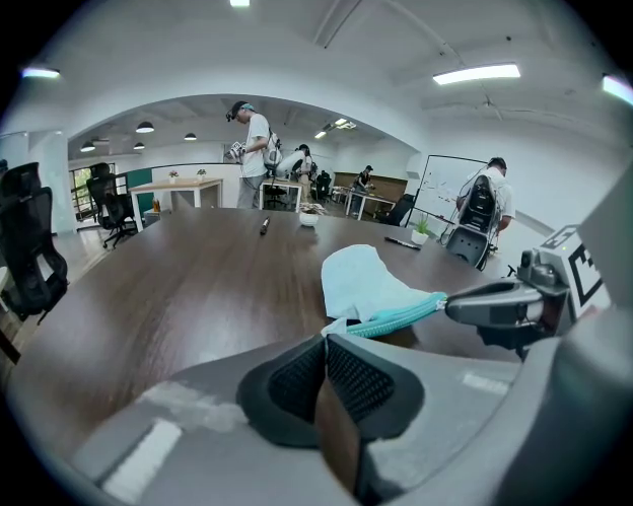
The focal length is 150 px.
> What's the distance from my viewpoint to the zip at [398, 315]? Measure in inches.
5.7in
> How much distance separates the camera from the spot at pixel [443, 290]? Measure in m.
0.284m
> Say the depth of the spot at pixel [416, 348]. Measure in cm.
15.5cm
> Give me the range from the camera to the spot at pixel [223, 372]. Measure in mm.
50mm
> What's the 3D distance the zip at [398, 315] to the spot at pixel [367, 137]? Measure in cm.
559.0cm
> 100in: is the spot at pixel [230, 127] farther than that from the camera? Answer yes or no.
yes
